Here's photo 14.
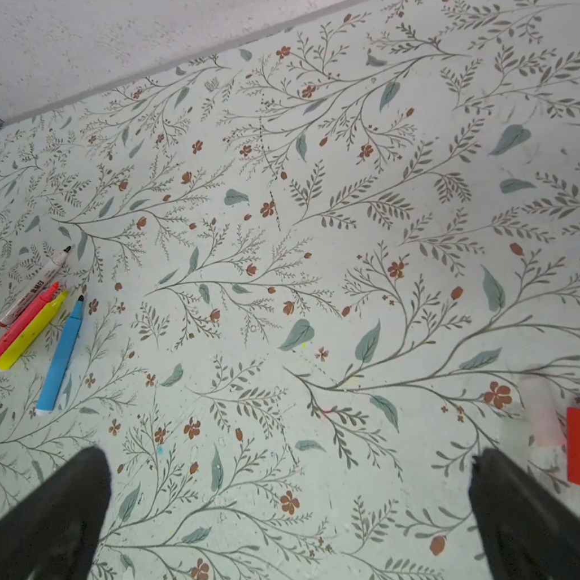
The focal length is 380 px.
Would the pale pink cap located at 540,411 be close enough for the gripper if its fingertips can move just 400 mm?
Yes

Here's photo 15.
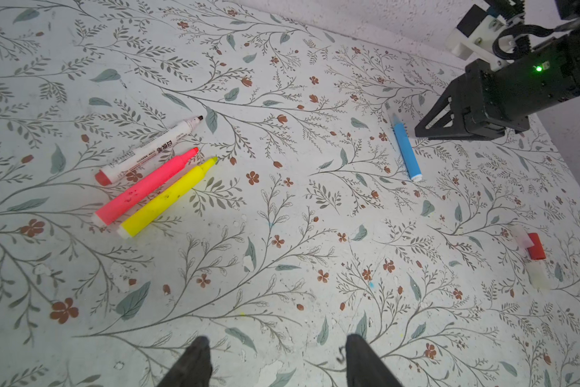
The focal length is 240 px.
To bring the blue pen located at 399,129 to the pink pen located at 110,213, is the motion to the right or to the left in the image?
Left

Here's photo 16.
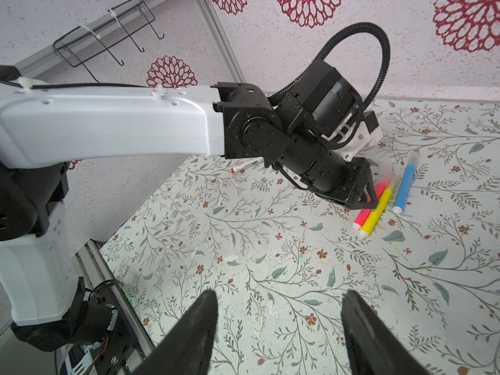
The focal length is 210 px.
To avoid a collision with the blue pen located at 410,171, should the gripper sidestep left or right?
Left

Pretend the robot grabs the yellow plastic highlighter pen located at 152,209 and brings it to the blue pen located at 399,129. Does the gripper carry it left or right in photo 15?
Right

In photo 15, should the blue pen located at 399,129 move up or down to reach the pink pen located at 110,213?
Down

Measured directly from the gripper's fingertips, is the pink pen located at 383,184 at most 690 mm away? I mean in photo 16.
Yes

